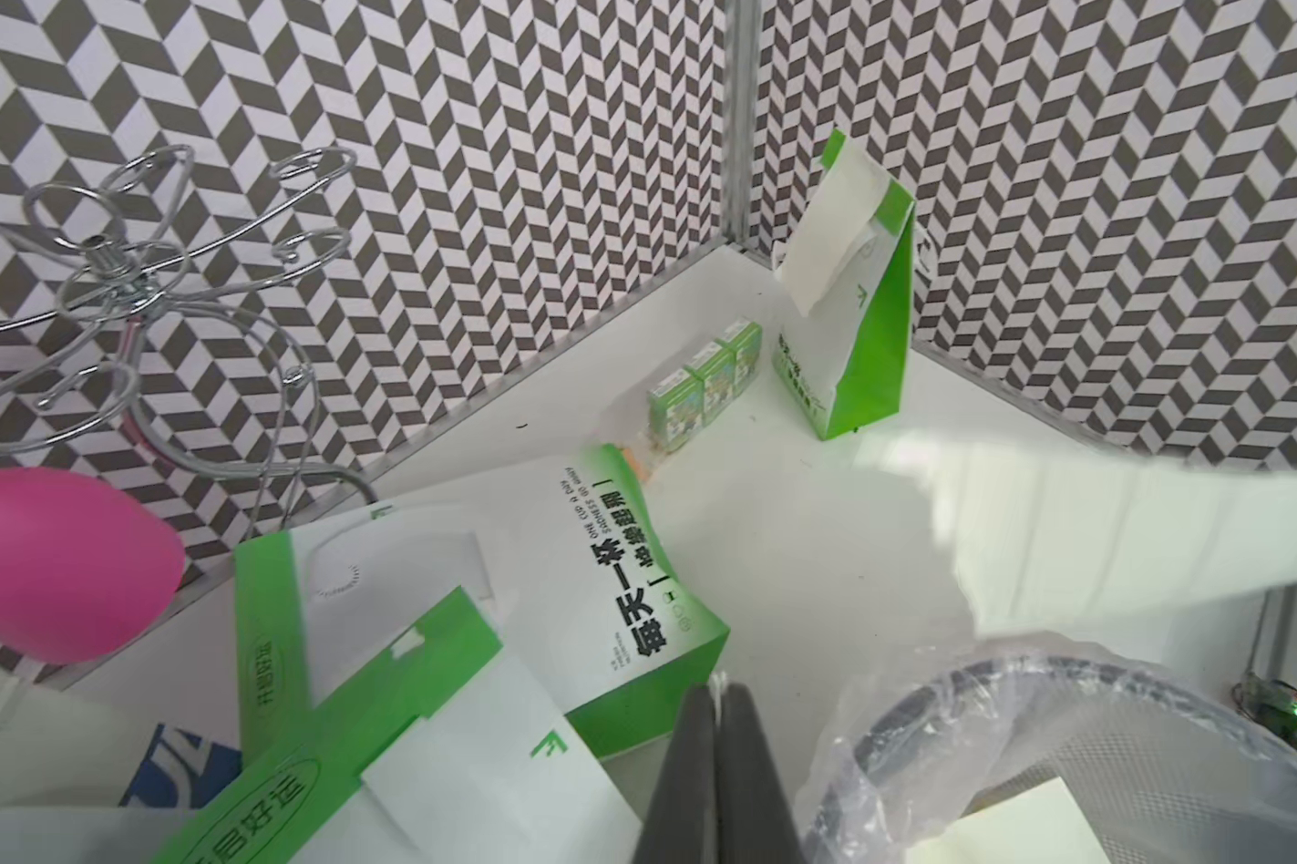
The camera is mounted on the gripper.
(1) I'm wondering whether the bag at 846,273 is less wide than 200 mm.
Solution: Yes
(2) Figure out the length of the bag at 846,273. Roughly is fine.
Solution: 275 mm
